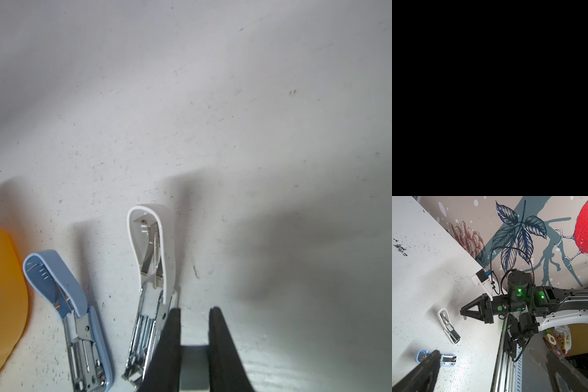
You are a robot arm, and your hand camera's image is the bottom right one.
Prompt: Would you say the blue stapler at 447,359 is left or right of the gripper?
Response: left

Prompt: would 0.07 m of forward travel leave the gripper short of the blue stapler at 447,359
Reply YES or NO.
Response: YES

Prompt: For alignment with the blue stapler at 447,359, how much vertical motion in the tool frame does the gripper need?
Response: down 0.197 m

